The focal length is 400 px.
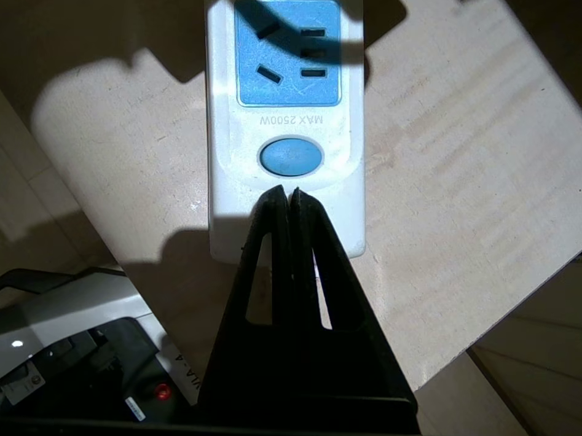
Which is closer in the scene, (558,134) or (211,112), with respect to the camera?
(211,112)

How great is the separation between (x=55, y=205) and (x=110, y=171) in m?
0.769

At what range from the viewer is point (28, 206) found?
785 millimetres

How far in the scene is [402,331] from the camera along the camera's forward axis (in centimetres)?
17.8

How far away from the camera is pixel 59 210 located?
0.795 m

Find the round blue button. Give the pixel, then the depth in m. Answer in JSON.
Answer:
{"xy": [291, 156], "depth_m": 0.132}

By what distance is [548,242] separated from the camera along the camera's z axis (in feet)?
0.639

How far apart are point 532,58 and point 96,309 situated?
0.605 meters

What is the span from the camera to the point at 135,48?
0.527 feet

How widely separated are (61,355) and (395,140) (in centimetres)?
64.8

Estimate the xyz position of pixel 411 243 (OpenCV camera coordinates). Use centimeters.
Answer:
(5.3, 1.1, 18.2)

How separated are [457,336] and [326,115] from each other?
117 mm

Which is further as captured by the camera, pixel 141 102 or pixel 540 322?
pixel 540 322

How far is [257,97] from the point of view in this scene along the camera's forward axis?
13.0 centimetres

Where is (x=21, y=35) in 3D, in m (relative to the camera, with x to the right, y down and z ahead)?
(-0.112, -0.076, 0.153)

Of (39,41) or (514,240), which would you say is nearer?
(39,41)

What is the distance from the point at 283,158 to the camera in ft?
0.433

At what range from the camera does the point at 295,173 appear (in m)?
0.133
